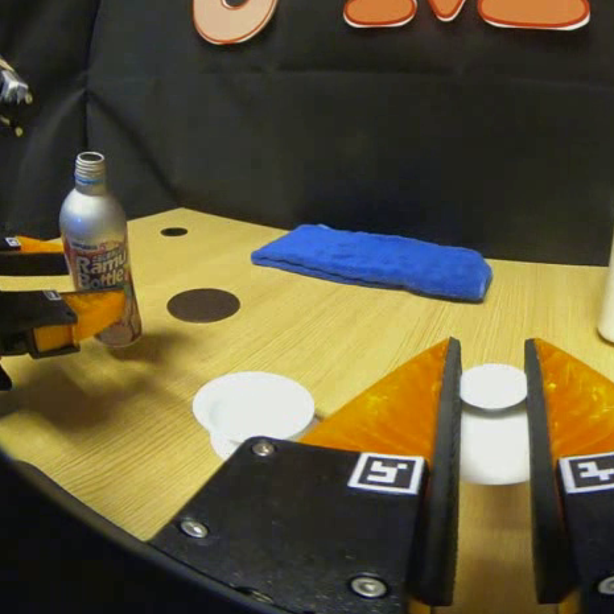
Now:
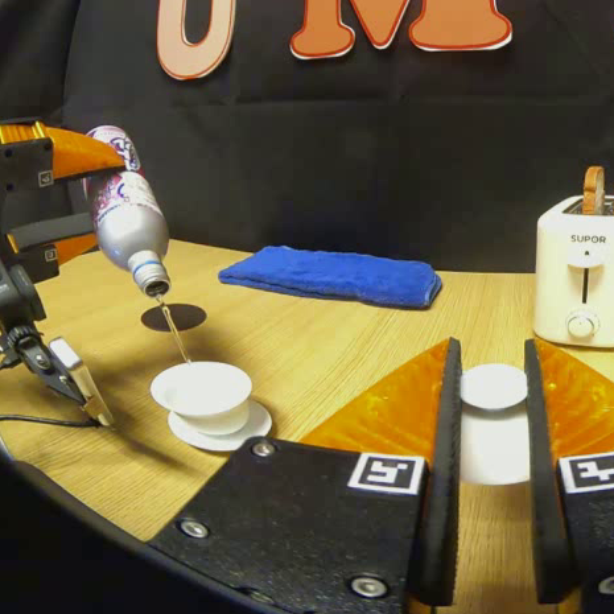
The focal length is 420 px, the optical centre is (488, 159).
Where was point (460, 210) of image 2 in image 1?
[517, 197]
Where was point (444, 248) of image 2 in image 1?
[495, 236]
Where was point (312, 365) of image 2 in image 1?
[363, 360]
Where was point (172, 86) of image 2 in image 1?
[207, 51]
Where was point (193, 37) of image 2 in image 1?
[234, 0]
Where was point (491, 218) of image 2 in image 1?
[551, 208]
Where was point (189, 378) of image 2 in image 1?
[236, 391]
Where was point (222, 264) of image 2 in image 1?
[255, 243]
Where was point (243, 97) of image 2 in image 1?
[286, 65]
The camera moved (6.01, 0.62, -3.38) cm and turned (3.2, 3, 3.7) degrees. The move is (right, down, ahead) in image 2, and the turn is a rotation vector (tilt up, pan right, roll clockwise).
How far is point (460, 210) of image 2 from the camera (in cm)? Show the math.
Same point in image 1: (517, 197)
Lens distortion: too large to triangulate
Depth by eye: about 64.8 cm
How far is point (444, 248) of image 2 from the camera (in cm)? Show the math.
Same point in image 1: (495, 236)
Lens distortion: too large to triangulate
Depth by eye: about 66.8 cm
